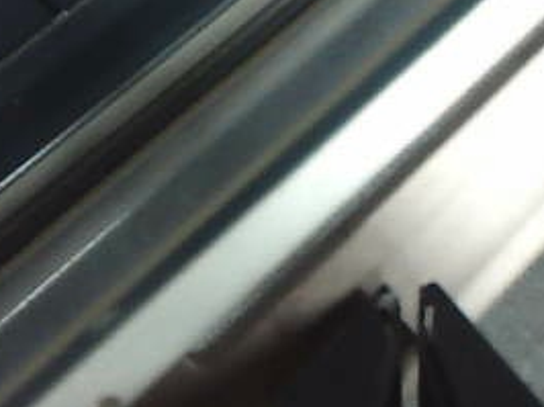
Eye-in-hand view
Prompt: How far does the camera sit from pixel (84,72), in inches? Answer in JSON.
Response: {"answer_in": 9.7}

Prompt: whether pixel (95,199) is farther from the viewer than pixel (297,285)
Answer in JSON.
Response: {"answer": true}

Prompt: Depth of pixel (512,336) from the viewer, in inches? Answer in JSON.
Response: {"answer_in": 12.1}

Prompt: please estimate depth for pixel (446,295)
(in inches) Answer in JSON.
Response: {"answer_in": 4.6}

Prompt: closer to camera: pixel (56,54) or pixel (459,334)? Answer in JSON.
Response: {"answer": "pixel (459,334)"}

Prompt: Could you work out the distance between pixel (446,295) and pixel (459,334), in inches? Answer in JSON.
Response: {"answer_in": 0.5}

Prompt: how far pixel (84,72) from pixel (297,285)
(in inches) Answer in JSON.
Response: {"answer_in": 5.9}

